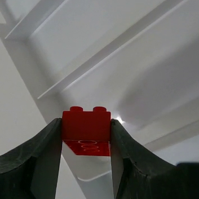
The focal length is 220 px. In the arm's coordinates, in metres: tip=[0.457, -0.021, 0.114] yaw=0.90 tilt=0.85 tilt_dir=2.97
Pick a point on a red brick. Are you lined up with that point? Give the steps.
Red brick: pixel (86, 131)
Where the gripper would land if lowered vertically: (86, 124)
Gap right in the picture ≈ 0.005 m
Gap up in the picture ≈ -0.003 m
Picture right, in the arm's axes = (cos(yaw), sin(yaw)) = (cos(0.90), sin(0.90)) = (0.622, 0.783)
Picture up, in the arm's axes = (-sin(yaw), cos(yaw)) = (-0.783, 0.622)
Move = gap right × picture right + gap up × picture up = 0.005 × (0.622, 0.783) + (-0.003) × (-0.783, 0.622) = (0.005, 0.002) m
New position = tip + move = (0.457, -0.021) + (0.005, 0.002) = (0.462, -0.019) m
Length of the move = √(0.005² + 0.002²) = 0.005 m
Lined up (within 0.02 m)? 0.005 < 0.02, so yes
